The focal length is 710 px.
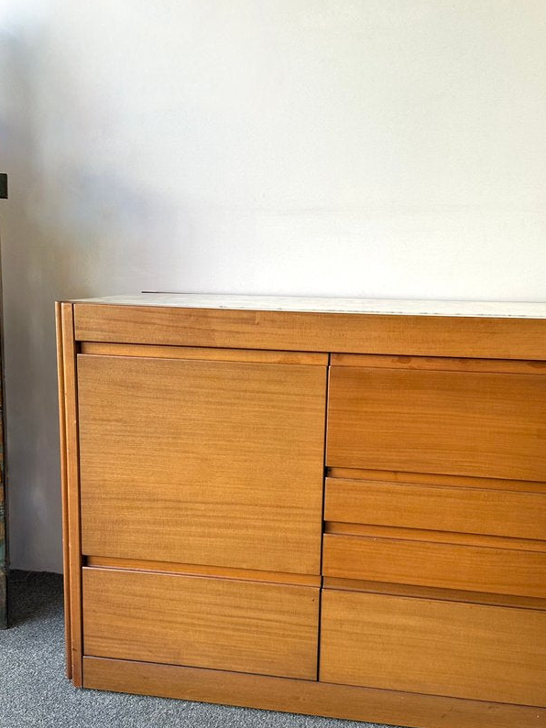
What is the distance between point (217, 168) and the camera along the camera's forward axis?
6.49 feet

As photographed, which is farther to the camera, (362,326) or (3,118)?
(3,118)

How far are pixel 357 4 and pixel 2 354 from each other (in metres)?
1.29

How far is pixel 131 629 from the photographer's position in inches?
61.4

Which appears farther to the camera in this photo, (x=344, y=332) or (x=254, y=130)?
(x=254, y=130)

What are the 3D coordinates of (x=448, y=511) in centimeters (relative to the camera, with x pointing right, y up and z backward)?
(36, -30, -141)

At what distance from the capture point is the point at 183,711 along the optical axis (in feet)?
4.96

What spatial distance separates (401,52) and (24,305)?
1.28m

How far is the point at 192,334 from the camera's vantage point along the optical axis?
57.7 inches

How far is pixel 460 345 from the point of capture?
1.37 m

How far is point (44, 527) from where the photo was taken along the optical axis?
2.20 metres

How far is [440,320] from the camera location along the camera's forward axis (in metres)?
1.37

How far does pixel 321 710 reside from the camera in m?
1.49

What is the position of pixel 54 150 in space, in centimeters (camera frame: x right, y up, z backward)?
(-62, 61, -206)

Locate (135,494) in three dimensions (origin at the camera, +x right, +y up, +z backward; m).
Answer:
(-0.30, -0.29, -1.54)

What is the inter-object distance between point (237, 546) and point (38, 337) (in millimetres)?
1007

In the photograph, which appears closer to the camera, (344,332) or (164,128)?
(344,332)

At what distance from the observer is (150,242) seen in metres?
2.04

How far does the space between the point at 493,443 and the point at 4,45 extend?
1.73 meters

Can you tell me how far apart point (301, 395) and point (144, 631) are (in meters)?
0.65

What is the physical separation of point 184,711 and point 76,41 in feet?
5.78
